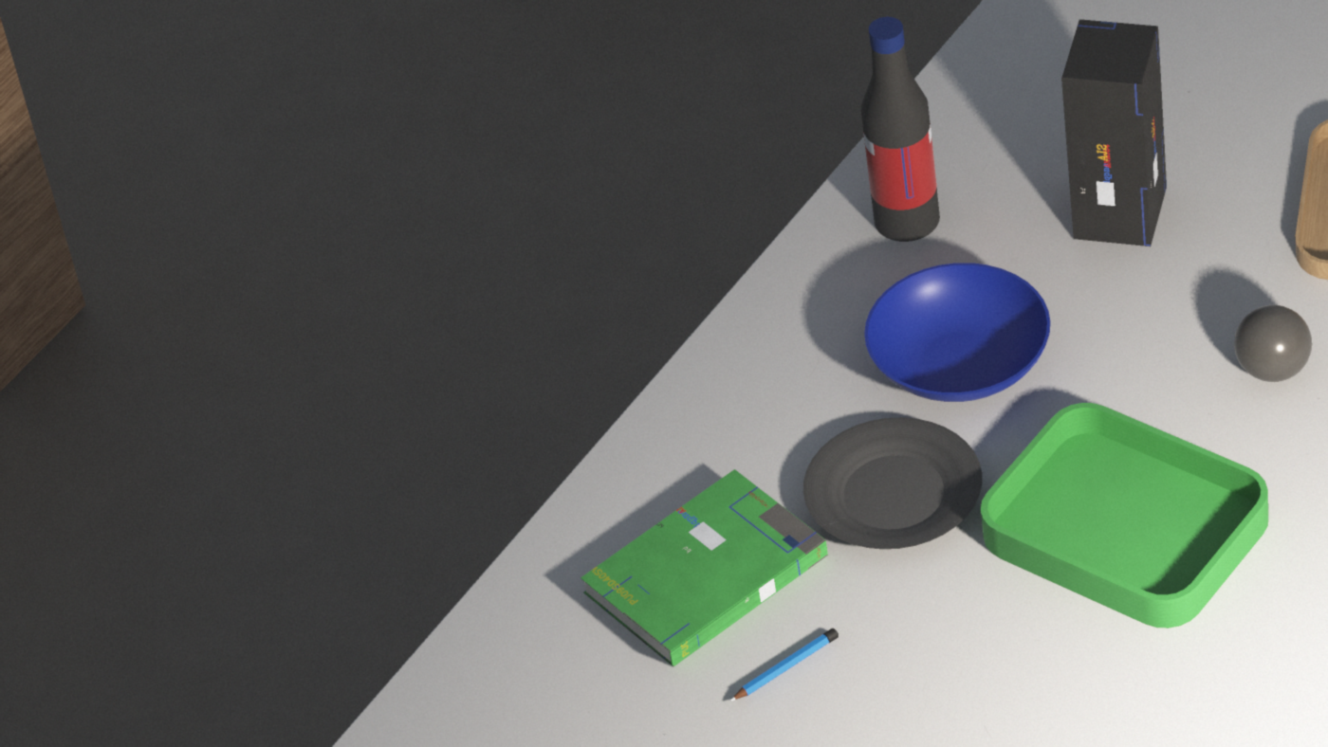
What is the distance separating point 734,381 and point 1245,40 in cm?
62.2

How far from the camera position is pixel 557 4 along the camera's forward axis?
5.62m

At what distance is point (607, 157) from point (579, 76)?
15.6cm

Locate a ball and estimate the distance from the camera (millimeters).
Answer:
(1273, 343), 3843 millimeters

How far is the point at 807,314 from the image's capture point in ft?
13.18

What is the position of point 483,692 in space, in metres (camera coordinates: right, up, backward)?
(-0.151, -0.266, -3.750)

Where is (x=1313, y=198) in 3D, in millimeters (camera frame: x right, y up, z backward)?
(583, 157, -4038)

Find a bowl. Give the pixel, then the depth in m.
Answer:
(957, 331), 3.973 m

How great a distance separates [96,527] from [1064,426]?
62.17 inches

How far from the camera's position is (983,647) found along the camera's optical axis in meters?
3.72

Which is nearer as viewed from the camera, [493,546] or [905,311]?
[905,311]

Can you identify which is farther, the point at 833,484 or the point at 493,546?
the point at 493,546

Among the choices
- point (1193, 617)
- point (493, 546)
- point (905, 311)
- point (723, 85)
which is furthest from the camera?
point (723, 85)

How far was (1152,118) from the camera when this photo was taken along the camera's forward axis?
3961 millimetres

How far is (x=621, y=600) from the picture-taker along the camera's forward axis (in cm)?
377.7

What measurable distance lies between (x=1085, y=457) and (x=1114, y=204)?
26.9 cm

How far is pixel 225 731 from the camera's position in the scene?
484.7 centimetres

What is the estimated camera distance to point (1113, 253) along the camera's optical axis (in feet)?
13.20

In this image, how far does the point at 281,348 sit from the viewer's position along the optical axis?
5250mm
